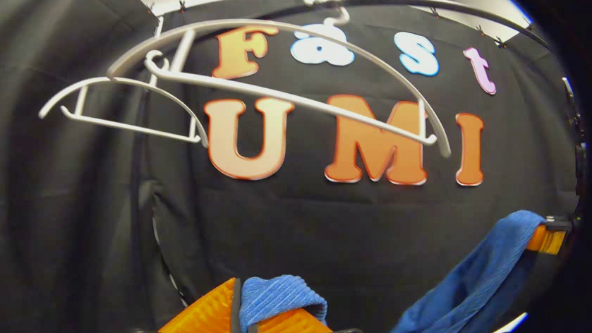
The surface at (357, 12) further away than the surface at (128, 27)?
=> Yes.
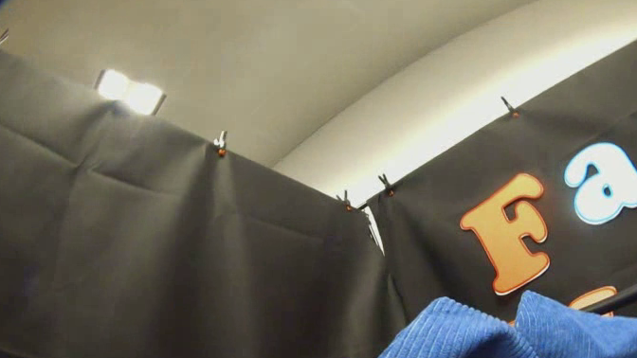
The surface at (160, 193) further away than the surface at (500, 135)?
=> No.
